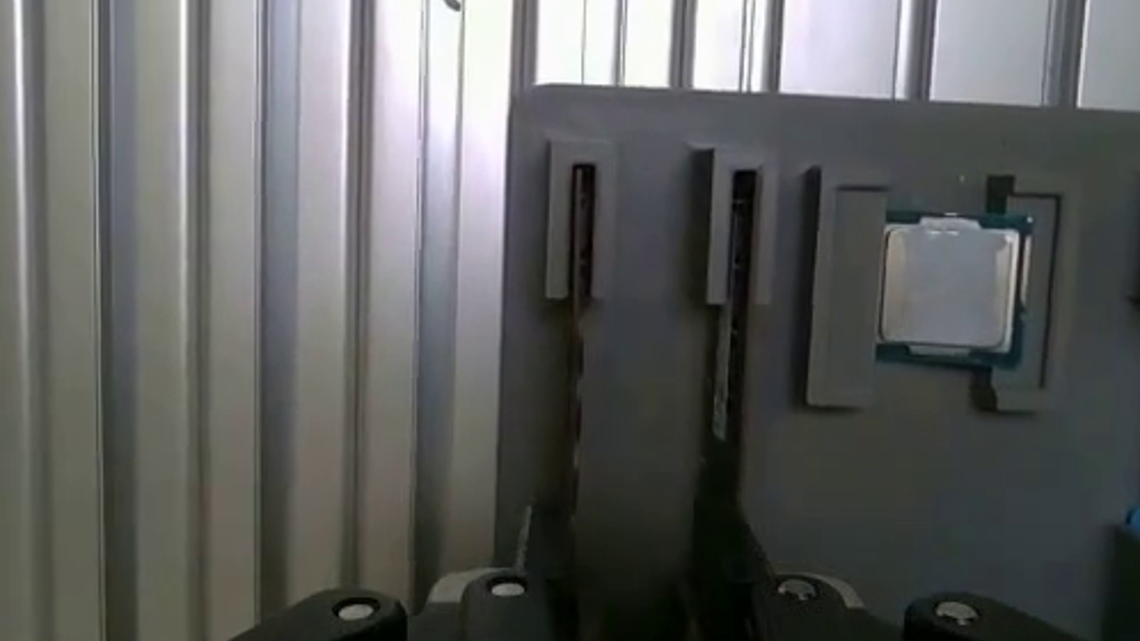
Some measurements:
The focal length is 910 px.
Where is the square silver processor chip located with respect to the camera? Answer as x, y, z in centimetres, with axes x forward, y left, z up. (21.7, -9.4, 0.2)
